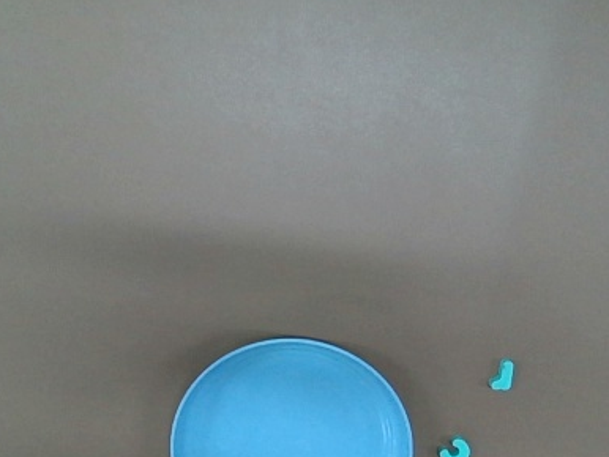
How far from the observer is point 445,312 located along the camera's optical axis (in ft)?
1.610

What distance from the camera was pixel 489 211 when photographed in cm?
48.1

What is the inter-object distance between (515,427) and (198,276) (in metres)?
0.293

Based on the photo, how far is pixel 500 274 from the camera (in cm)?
48.7

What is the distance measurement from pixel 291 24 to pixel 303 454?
1.123ft

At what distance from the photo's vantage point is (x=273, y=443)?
0.501 m

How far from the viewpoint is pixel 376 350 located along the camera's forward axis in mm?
495

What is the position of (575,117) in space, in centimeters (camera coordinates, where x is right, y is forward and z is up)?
(20.2, 47.2, 8.2)

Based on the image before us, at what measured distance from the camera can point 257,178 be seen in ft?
1.572

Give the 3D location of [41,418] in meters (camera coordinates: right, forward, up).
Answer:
(-0.226, 0.503, -0.163)

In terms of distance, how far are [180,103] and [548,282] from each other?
12.56 inches

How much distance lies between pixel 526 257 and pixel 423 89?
0.154 meters

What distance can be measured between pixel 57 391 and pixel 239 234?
0.207 m

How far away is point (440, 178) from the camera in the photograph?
47.8 cm

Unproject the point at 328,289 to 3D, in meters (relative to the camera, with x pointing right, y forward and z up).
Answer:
(0.019, 0.490, -0.049)

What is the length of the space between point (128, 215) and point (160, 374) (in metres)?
0.134

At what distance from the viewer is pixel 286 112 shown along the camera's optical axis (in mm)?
473

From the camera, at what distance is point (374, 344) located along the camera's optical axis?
49.4cm
